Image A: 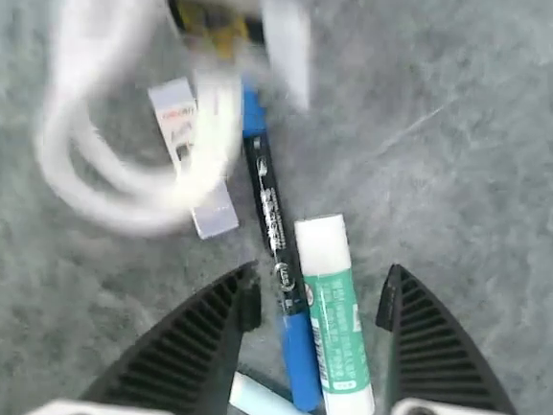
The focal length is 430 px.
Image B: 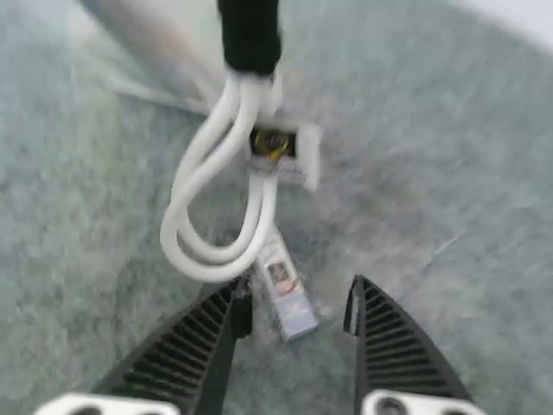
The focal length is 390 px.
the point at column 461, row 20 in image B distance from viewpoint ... 12.4 inches
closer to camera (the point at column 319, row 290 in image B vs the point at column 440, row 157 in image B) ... the point at column 319, row 290 in image B
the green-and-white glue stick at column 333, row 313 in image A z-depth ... 6.7 inches
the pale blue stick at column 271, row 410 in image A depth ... 6.9 inches
